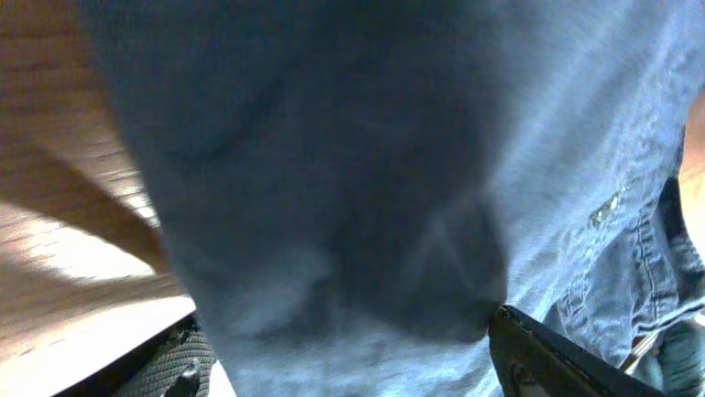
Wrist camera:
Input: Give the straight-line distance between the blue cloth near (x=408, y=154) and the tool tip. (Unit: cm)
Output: 5.1cm
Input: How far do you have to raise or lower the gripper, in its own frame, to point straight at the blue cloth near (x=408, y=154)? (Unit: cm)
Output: 3.7cm up
